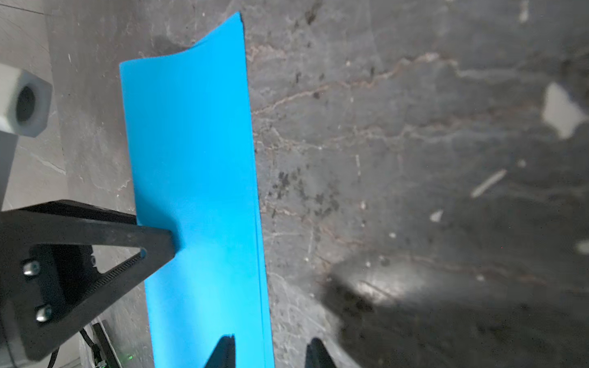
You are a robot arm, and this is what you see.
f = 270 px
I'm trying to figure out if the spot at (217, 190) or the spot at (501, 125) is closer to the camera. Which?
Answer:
the spot at (501, 125)
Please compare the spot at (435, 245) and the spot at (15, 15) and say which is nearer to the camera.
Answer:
the spot at (435, 245)
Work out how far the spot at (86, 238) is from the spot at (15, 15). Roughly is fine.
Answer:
about 21 inches
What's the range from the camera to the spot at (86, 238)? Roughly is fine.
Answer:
about 5 inches
